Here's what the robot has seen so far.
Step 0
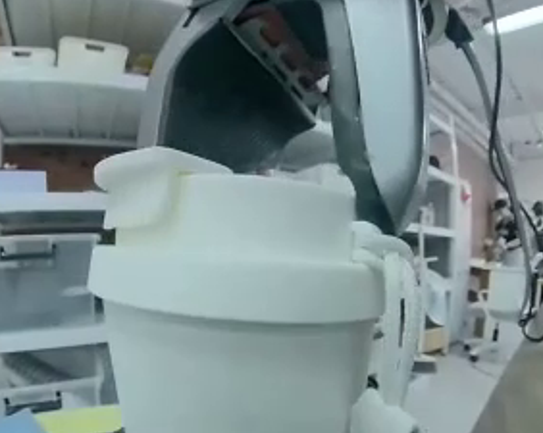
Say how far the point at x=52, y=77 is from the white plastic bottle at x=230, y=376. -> 44.4 inches
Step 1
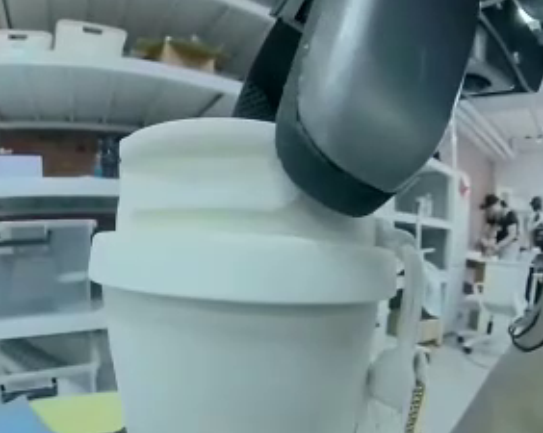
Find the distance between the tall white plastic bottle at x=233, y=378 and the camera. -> 1.9 inches
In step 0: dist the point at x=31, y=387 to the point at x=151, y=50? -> 62.2 inches
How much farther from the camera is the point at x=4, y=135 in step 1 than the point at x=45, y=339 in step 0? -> 17.1 inches
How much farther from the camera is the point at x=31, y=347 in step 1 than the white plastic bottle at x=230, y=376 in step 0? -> 26.5 inches
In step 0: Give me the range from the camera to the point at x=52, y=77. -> 31.3 inches
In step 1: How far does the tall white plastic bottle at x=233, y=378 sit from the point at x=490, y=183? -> 184.4 inches
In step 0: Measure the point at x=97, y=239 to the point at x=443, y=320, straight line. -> 93.7 inches
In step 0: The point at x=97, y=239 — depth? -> 31.9 inches
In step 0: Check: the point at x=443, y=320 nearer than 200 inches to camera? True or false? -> true
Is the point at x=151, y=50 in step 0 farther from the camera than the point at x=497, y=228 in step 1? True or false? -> false
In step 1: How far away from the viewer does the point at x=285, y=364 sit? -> 1.9 inches
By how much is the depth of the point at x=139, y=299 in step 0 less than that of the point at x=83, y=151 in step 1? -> 51.2 inches
